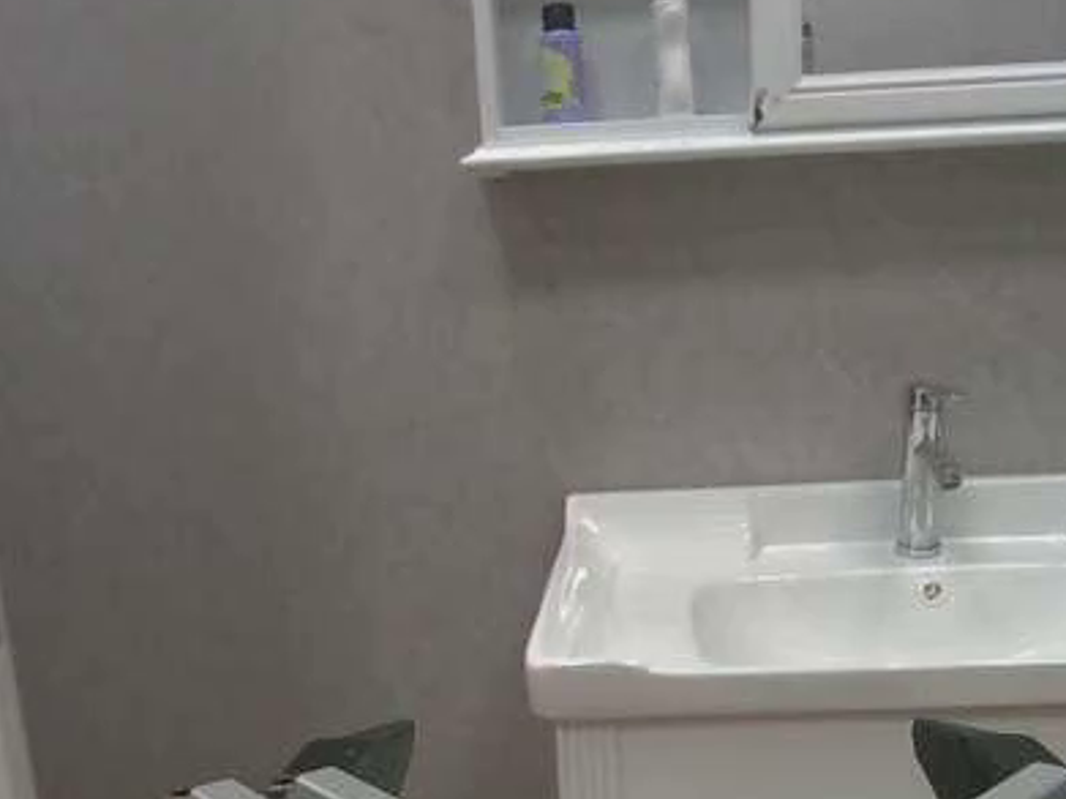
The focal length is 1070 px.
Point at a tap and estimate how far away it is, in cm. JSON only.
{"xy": [928, 467], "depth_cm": 113.8}
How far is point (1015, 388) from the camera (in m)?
1.205
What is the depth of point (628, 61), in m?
1.142
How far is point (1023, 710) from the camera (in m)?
0.806
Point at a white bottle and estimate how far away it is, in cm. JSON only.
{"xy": [669, 1], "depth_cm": 106.0}
